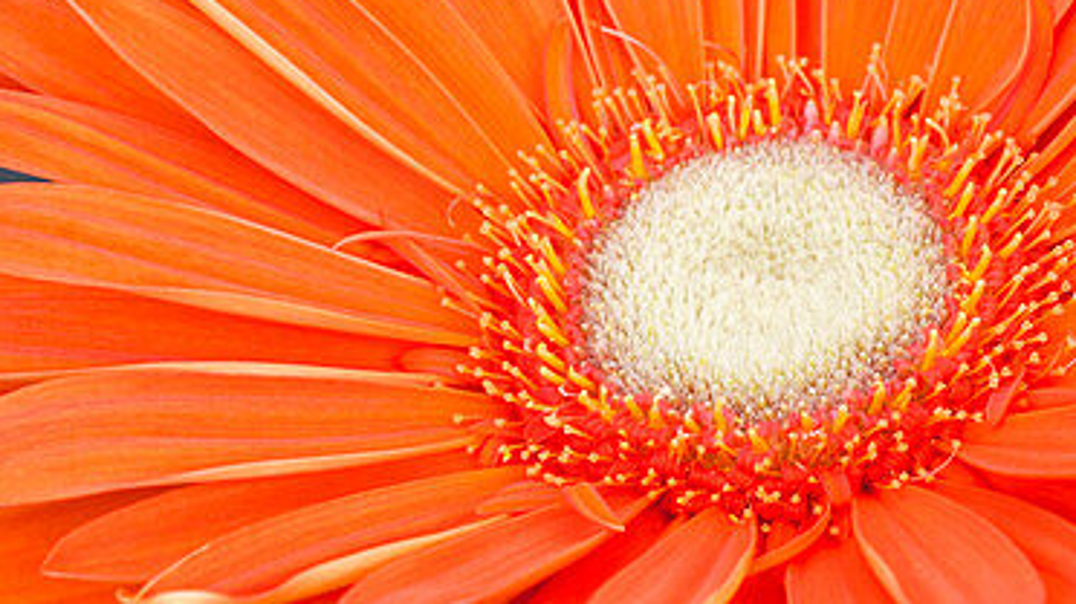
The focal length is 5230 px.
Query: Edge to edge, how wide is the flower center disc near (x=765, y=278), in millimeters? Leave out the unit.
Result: 21
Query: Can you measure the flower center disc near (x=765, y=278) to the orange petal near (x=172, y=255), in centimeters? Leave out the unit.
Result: 4.2
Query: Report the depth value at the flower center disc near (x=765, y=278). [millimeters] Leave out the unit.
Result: 301
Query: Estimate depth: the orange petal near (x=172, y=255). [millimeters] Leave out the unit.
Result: 272
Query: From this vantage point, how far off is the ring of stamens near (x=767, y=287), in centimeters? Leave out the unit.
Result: 30.0
